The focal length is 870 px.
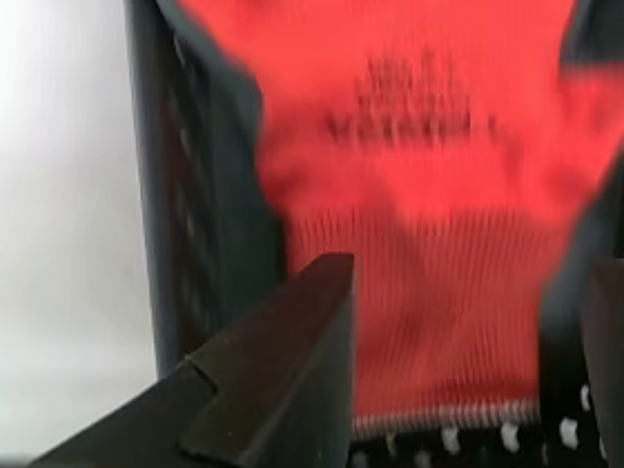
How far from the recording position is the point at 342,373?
0.092m

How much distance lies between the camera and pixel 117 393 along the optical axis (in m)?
0.279

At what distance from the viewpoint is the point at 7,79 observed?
24.2cm

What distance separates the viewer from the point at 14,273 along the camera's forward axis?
0.849ft

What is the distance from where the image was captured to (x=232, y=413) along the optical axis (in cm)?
6.7

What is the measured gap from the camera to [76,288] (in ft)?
0.855

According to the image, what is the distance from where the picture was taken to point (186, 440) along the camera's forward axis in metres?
0.064

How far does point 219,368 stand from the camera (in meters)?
0.075

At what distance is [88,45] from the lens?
0.781 ft
